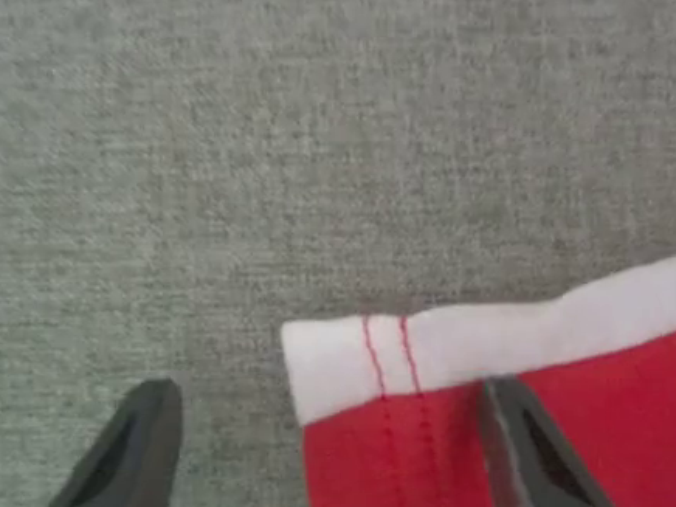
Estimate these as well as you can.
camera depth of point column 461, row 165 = 11.5 cm.
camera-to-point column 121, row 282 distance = 11.2 cm.
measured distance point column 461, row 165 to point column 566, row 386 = 3.6 cm.
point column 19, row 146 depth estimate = 11.5 cm.
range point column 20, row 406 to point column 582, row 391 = 8.0 cm.
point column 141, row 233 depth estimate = 11.3 cm.
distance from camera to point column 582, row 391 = 10.9 cm.
